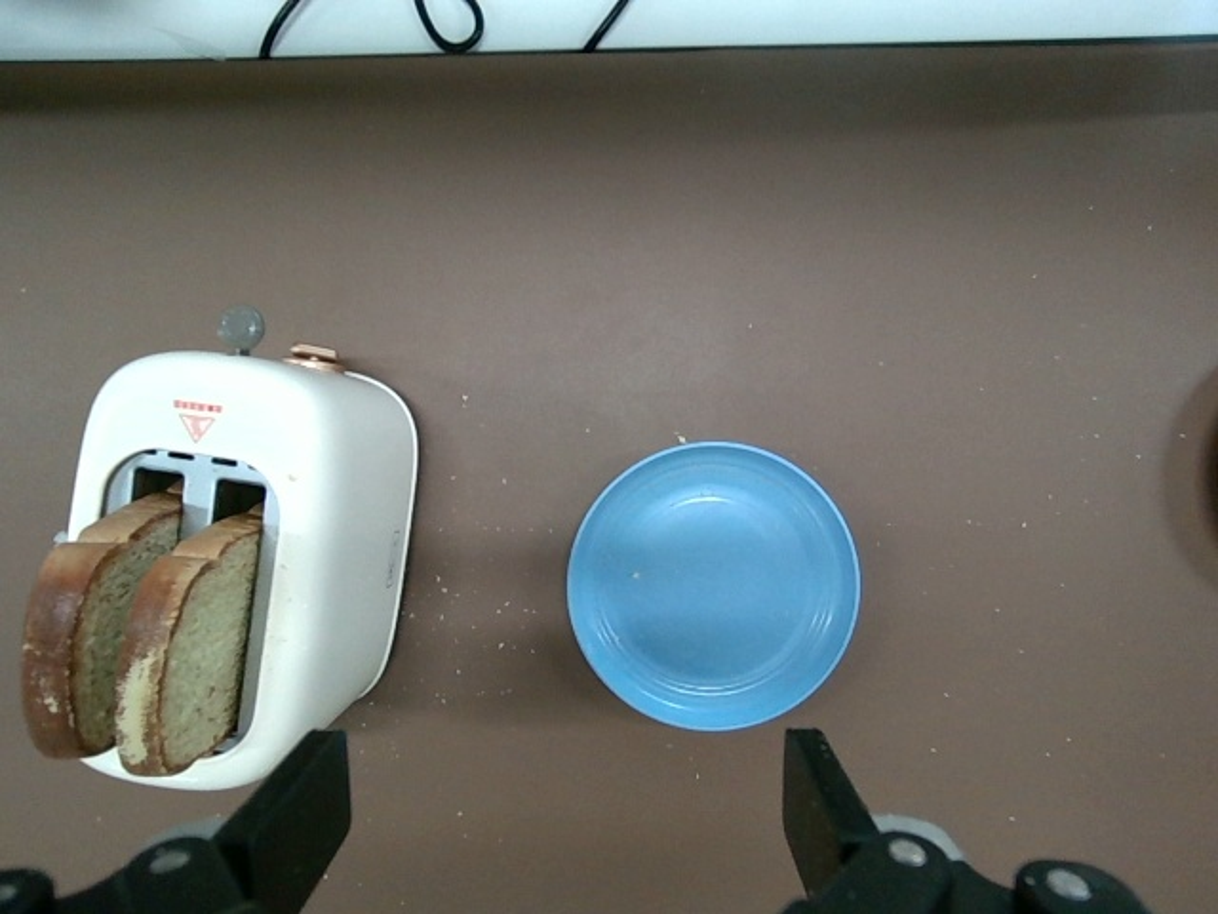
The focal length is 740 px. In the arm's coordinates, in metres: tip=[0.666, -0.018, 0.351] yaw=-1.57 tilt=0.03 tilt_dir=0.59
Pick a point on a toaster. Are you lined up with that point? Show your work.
Toaster: pixel (301, 437)
Going straight down, the gripper lands at: (609, 523)
Gap right in the picture ≈ -0.146 m
Gap up in the picture ≈ 0.066 m
Picture right, in the arm's axes = (cos(yaw), sin(yaw)) = (cos(-1.57), sin(-1.57)) = (0.001, -1.000)
Picture up, in the arm's axes = (-sin(yaw), cos(yaw)) = (1.000, 0.001)
Move = gap right × picture right + gap up × picture up = -0.146 × (0.001, -1.000) + 0.066 × (1.000, 0.001) = (0.066, 0.146) m
New position = tip + move = (0.666, -0.018) + (0.066, 0.146) = (0.732, 0.128) m
Length of the move = √(0.066² + 0.146²) = 0.160 m
Lined up (within 0.02 m)? 0.160 ≥ 0.02, so no
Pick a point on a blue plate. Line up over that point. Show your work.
Blue plate: pixel (712, 572)
Going straight down, the gripper lands at: (609, 523)
Gap right in the picture ≈ 0.072 m
Gap up in the picture ≈ -0.037 m
Picture right, in the arm's axes = (cos(yaw), sin(yaw)) = (cos(-1.57), sin(-1.57)) = (0.001, -1.000)
Picture up, in the arm's axes = (-sin(yaw), cos(yaw)) = (1.000, 0.001)
Move = gap right × picture right + gap up × picture up = 0.072 × (0.001, -1.000) + (-0.037) × (1.000, 0.001) = (-0.037, -0.072) m
New position = tip + move = (0.666, -0.018) + (-0.037, -0.072) = (0.629, -0.090) m
Length of the move = √((-0.037)² + (-0.072)²) = 0.081 m
Lined up already (within 0.02 m)? 0.081 ≥ 0.02, so no
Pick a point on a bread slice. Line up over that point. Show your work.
Bread slice: pixel (78, 610)
Going straight down, the gripper lands at: (609, 523)
Gap right in the picture ≈ -0.210 m
Gap up in the picture ≈ -0.001 m
Picture right, in the arm's axes = (cos(yaw), sin(yaw)) = (cos(-1.57), sin(-1.57)) = (0.001, -1.000)
Picture up, in the arm's axes = (-sin(yaw), cos(yaw)) = (1.000, 0.001)
Move = gap right × picture right + gap up × picture up = -0.210 × (0.001, -1.000) + (-0.001) × (1.000, 0.001) = (-0.001, 0.210) m
New position = tip + move = (0.666, -0.018) + (-0.001, 0.210) = (0.665, 0.192) m
Length of the move = √((-0.001)² + 0.210²) = 0.210 m
Lined up already (within 0.02 m)? 0.210 ≥ 0.02, so no
